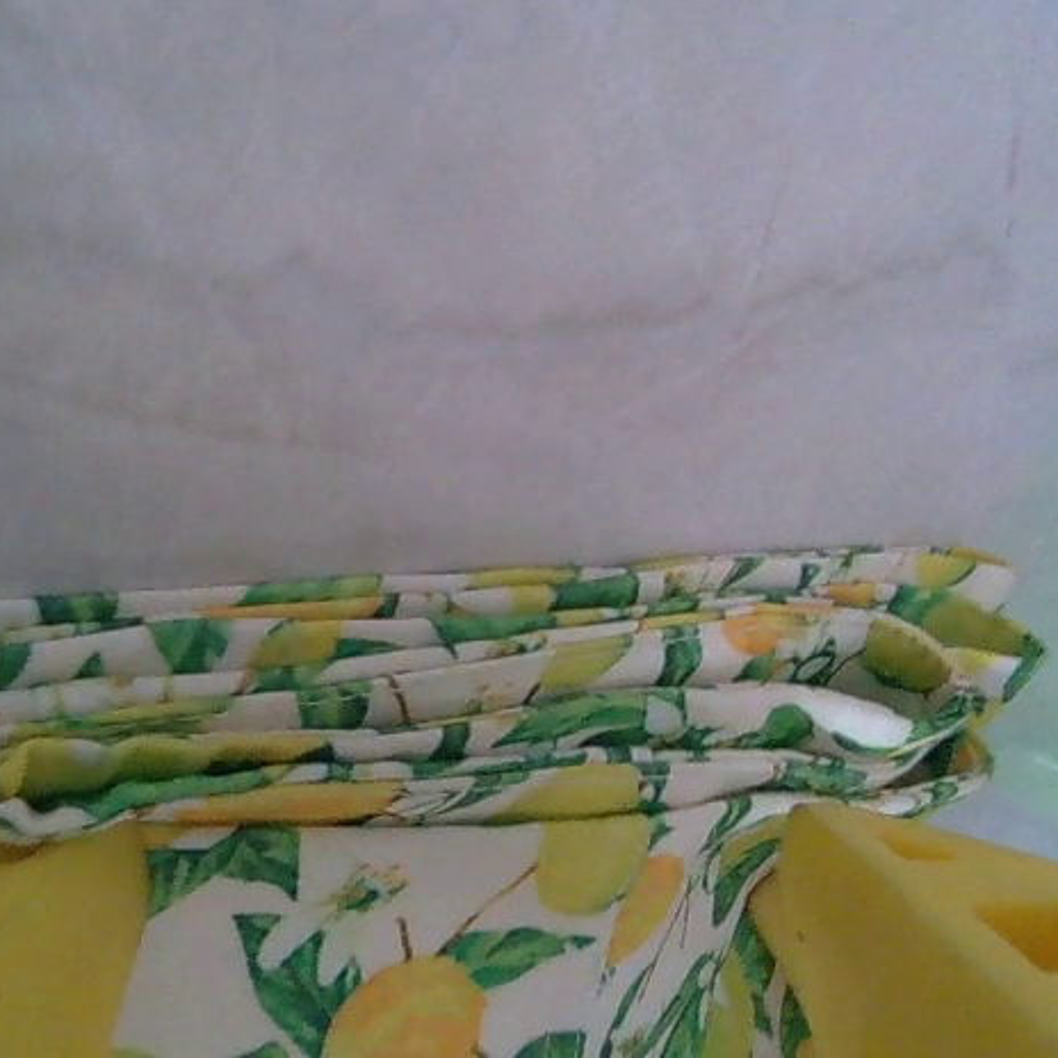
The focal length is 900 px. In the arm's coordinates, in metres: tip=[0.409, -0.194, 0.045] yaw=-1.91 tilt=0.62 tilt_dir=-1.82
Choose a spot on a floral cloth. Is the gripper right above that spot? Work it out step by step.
Floral cloth: at (457, 812)
Spot straight below the gripper: (404, 797)
Offset right in the image ~ 0.007 m
Offset up in the image ~ -0.004 m
Image right, in the arm's axes = (cos(yaw), sin(yaw)) = (cos(-1.91), sin(-1.91)) = (-0.333, -0.943)
Image up, in the arm's axes = (-sin(yaw), cos(yaw)) = (0.943, -0.333)
Move = offset right * image right + offset up * image up = 0.007 * (-0.333, -0.943) + (-0.004) * (0.943, -0.333) = (-0.006, -0.005) m
Target = tip + move = (0.409, -0.194) + (-0.006, -0.005) = (0.403, -0.199) m
Length of the move = sqrt((-0.006)**2 + (-0.005)**2) = 0.008 m
Lined up (within 0.02 m)? 0.008 < 0.02, so yes
